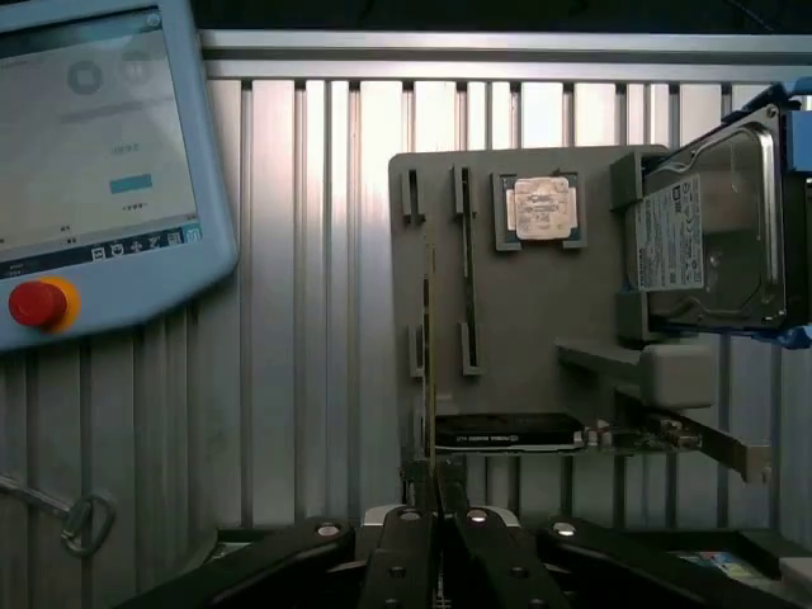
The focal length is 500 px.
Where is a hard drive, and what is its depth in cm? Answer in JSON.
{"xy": [717, 256], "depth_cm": 25.4}
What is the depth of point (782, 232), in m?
0.216
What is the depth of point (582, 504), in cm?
37.1
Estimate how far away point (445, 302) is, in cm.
36.0
